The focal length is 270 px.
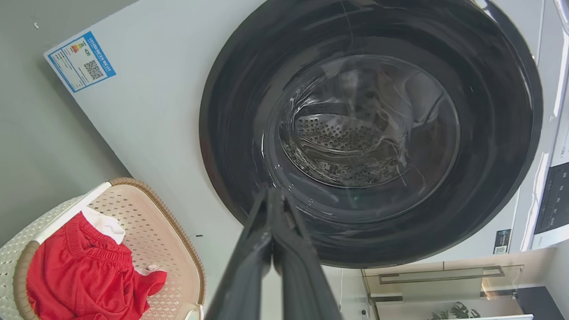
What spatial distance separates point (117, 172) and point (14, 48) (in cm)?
26.7

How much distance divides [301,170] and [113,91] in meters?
0.364

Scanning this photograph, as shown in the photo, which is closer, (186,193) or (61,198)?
(61,198)

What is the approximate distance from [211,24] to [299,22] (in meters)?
0.124

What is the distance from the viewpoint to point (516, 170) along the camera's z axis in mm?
377

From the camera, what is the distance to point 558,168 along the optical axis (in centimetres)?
44.6

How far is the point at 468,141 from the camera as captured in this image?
39.3 centimetres

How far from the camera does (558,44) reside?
0.355 metres

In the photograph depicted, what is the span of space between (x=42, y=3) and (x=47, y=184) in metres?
0.333

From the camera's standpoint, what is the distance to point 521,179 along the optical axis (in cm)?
38.0

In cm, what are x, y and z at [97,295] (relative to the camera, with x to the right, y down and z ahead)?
(-29.0, 20.9, 37.7)

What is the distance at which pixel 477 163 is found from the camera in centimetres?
39.8

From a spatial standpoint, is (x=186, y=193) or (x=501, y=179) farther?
(x=186, y=193)

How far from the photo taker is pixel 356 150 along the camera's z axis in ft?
1.661

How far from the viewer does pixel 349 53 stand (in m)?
0.383

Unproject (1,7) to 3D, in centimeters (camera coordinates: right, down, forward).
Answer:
(-45.1, -24.7, 40.4)

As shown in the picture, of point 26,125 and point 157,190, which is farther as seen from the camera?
point 157,190

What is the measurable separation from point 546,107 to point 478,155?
0.121 m

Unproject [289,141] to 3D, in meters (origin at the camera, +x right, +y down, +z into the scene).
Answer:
(0.009, -0.033, 0.505)

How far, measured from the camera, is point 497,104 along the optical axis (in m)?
0.349

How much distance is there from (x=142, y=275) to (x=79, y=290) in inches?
5.48
